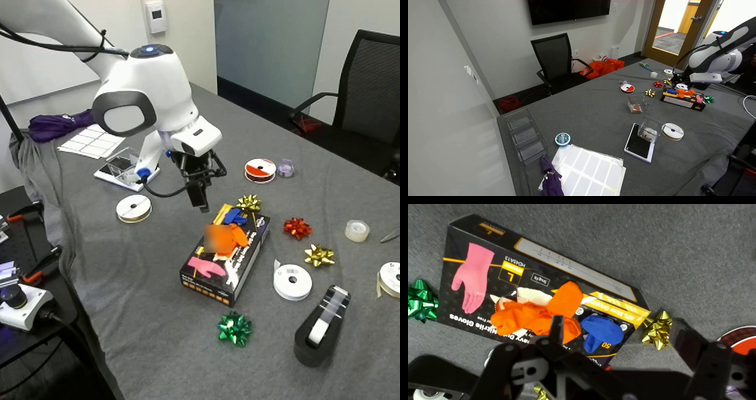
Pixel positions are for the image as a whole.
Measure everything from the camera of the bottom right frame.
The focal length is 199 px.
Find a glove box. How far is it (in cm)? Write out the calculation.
Location: (538, 278)
Opposite edges: (443, 263), (637, 328)
Size in the image = sqrt((637 - 443)^2 + (328 - 263)^2) = 205 px
Real size ≈ 23.6 cm
Distance = focal length * real size / size in the image = 199 * 23.6 / 205 = 22.9 cm
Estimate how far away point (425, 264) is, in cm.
27.1
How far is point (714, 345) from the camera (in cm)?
11.6
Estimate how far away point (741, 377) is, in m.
0.114
